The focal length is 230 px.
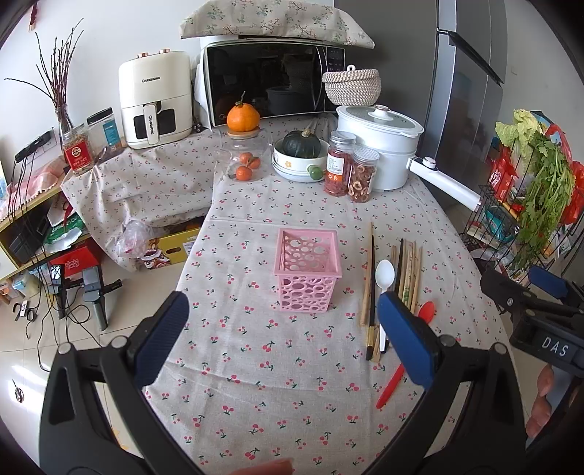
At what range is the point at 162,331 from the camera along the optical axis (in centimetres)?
7.6

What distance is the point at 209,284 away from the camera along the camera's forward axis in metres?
0.343

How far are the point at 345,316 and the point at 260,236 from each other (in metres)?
0.213

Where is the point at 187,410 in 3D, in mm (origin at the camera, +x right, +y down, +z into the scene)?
(-117, 222, 190)

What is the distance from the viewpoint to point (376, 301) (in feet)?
1.034

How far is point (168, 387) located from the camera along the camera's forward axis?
21.1 centimetres

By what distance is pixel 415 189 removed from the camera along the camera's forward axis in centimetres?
54.8

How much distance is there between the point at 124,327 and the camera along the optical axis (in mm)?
547

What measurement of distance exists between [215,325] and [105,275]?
737mm

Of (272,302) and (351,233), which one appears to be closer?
(272,302)

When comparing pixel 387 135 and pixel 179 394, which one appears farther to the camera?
pixel 387 135

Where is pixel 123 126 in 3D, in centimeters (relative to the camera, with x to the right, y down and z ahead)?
(-48.7, -31.6, 50.9)

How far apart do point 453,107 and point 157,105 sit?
0.891 meters

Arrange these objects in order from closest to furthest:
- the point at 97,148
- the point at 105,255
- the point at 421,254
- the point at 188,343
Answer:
the point at 188,343 < the point at 421,254 < the point at 97,148 < the point at 105,255

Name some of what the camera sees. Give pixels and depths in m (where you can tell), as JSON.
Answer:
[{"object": "microwave", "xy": [270, 82], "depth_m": 0.551}, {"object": "bench", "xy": [256, 365], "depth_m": 0.249}, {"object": "pink basket", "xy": [307, 270]}]

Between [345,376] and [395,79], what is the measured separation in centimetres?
86.5

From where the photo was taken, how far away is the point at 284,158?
1.692 feet

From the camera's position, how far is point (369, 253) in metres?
0.389
